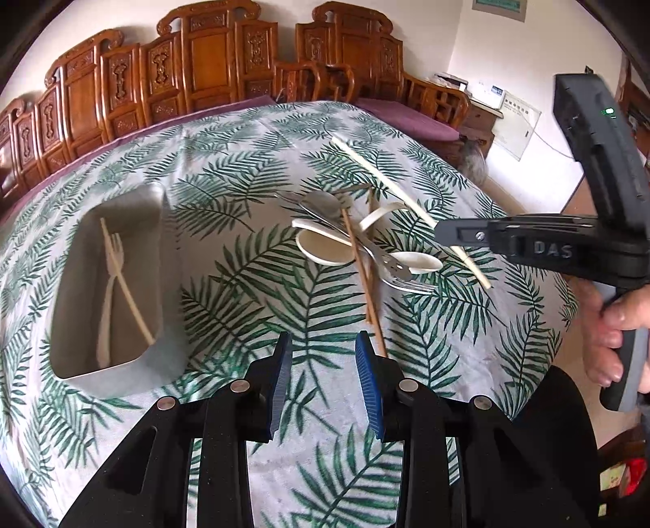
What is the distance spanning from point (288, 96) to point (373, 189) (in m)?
0.881

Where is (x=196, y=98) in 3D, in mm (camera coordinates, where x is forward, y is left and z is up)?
(858, 621, 861)

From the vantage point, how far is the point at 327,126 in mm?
484

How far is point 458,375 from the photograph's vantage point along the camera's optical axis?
0.180 meters

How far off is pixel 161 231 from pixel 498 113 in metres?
1.869

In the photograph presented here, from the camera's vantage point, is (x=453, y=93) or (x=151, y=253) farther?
(x=453, y=93)

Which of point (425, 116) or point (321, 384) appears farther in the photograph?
point (425, 116)

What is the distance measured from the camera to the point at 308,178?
332 mm

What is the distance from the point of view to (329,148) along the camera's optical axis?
1.332ft

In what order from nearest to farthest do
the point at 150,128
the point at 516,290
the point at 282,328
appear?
1. the point at 282,328
2. the point at 516,290
3. the point at 150,128

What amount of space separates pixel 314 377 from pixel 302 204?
7.34 inches

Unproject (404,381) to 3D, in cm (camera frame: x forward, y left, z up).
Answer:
(7.8, -2.8, -3.6)

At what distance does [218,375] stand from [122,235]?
0.721 ft

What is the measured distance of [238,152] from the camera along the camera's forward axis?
37.2cm

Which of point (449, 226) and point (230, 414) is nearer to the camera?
point (230, 414)

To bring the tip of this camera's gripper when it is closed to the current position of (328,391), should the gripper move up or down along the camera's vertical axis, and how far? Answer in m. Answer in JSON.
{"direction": "down", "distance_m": 0.048}

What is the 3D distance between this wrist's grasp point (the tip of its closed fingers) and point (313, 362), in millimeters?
59

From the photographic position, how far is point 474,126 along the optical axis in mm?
1143

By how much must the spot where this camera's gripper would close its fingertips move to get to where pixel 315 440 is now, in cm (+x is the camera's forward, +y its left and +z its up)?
(1.4, 0.6, -7.7)

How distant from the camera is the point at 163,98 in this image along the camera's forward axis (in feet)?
2.537

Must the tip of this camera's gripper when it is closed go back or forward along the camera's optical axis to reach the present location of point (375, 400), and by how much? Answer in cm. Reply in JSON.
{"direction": "back", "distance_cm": 5.6}

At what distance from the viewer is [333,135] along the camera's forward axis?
45.1cm

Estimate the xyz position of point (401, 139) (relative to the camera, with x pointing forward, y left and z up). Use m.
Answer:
(0.493, -0.177, 0.315)

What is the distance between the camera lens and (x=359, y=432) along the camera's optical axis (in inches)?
5.90

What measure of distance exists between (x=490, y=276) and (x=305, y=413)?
0.255m

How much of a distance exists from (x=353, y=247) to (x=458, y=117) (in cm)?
128.2

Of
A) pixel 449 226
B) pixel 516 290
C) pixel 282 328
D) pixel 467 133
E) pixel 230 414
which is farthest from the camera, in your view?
pixel 467 133
